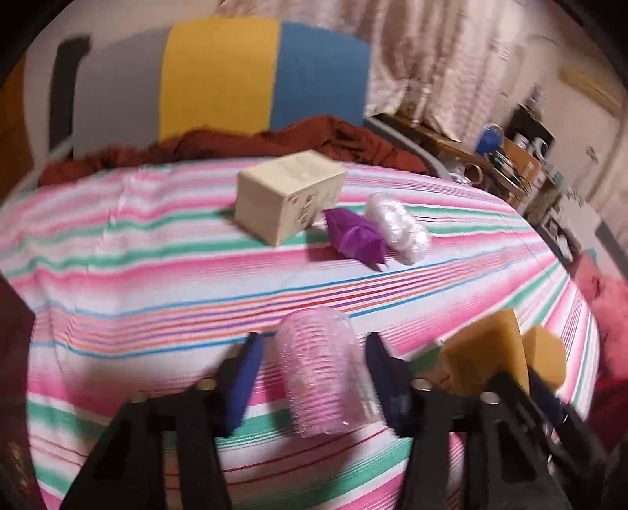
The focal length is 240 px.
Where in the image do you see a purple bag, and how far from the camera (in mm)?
(357, 235), 184 mm

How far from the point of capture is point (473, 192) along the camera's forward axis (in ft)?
1.536

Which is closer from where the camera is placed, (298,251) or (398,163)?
(298,251)

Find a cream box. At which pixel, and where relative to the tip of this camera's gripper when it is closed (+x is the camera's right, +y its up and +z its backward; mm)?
[291, 196], offset (-15, 91, -37)

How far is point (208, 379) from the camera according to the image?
0.246ft

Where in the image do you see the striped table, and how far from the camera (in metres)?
[157,275], 0.151 metres

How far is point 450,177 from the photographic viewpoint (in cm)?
56.6

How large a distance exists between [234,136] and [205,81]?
50.4 centimetres

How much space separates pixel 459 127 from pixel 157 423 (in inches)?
65.18

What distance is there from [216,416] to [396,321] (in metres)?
0.144

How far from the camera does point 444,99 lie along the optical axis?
858 millimetres

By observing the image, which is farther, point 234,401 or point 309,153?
point 309,153

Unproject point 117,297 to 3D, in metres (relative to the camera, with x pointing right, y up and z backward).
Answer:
(-0.140, -0.017, -0.131)

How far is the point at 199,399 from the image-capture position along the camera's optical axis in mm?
65

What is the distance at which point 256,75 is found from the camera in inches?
22.40

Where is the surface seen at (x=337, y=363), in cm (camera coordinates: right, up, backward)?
(1.2, -4.1, -10.6)

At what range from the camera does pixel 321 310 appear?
126 millimetres

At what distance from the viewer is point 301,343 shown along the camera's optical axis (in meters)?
0.112

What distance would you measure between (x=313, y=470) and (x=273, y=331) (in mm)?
86

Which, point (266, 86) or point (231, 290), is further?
point (266, 86)
